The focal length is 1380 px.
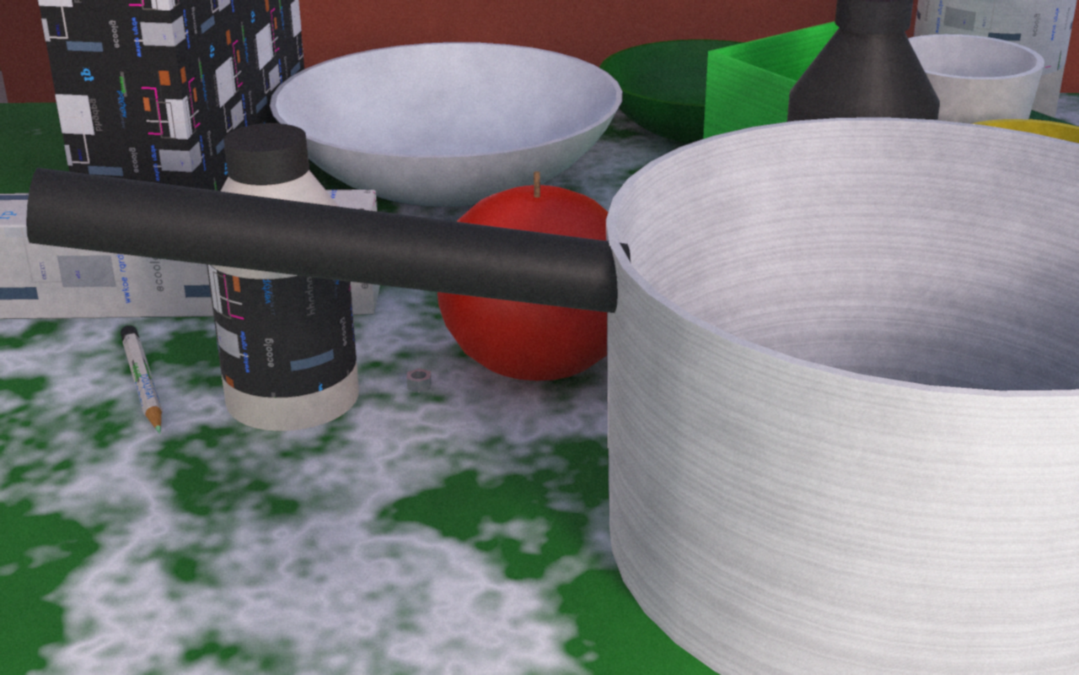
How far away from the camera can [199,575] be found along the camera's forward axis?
459 mm

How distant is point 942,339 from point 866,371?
33 millimetres

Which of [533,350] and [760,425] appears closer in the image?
[760,425]

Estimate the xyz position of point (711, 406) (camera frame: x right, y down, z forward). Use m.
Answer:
(0.047, 0.019, 0.376)

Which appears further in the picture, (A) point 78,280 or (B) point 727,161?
(A) point 78,280

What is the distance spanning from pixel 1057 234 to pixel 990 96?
0.389ft

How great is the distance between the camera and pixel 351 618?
1.441 feet

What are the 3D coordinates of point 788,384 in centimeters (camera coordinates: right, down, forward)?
(6.4, 1.2, 35.3)

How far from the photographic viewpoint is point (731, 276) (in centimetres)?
52.1

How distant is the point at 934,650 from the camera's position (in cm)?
37.7

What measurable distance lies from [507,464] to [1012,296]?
7.90 inches

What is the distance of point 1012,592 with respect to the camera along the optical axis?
0.366 m

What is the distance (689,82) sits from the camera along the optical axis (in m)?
0.866

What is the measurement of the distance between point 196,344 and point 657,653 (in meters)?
0.271

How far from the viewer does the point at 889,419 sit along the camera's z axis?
1.132 feet

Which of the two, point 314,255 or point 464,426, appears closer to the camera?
point 314,255

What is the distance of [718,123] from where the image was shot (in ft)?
2.258

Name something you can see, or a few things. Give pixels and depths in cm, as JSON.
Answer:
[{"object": "bottle", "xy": [281, 315], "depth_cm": 51.3}, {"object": "pencil", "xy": [142, 376], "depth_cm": 56.1}]
